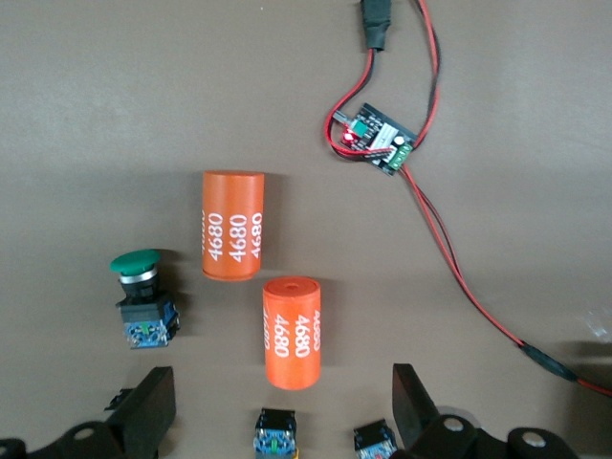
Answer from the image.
If the green-capped button at (x=132, y=263) were knocked directly away from the orange cylinder at (x=232, y=193), would it slide toward the left or right edge of the picture?
a) left b) right
a) left
If the orange cylinder at (x=232, y=193) were moved to the other side of the green-capped button at (x=132, y=263), which way would it travel in the picture, right or left?
a) left b) right
a) left
